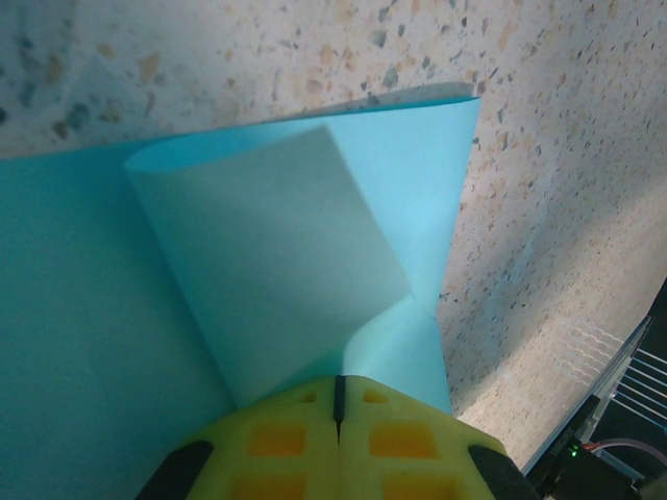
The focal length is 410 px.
Q: how far away is the paper at [271, 250] from the camera in this shot
[centimeters] Digits only.
A: 6.7
Q: Looking at this photo, is the spot at pixel [450, 75] or the spot at pixel [536, 93] farther from where the picture was taken?
A: spot at pixel [536, 93]
Q: Distance from camera to the spot at pixel [465, 276]: does it exceed 6.2 cm? Yes or no?
A: yes
Q: If you measured from the camera, would the spot at pixel [297, 240] or the spot at pixel [103, 41] be closer?
A: spot at pixel [103, 41]
Q: What distance separates the spot at pixel [553, 398] from the camera? [centimeters] Digits only.
A: 31.5
